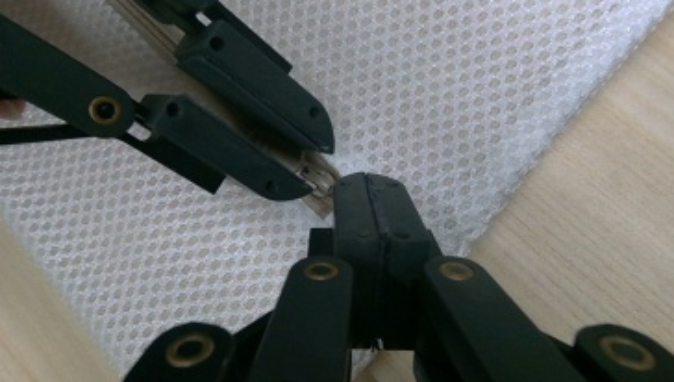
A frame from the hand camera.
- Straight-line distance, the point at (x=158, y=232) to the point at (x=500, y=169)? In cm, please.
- Around 10.0 centimeters
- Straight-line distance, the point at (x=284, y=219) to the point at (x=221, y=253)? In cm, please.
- Around 2.1 centimeters
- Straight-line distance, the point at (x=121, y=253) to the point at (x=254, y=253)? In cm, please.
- Around 4.2 centimeters
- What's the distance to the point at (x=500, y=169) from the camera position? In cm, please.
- Around 10.8 centimeters
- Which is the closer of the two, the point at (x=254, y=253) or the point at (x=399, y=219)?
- The point at (x=399, y=219)
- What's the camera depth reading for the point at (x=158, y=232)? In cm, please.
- Around 12.0 centimeters
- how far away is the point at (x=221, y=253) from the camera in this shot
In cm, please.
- Around 11.7 centimeters
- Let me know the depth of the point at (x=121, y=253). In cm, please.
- Around 12.1 centimeters
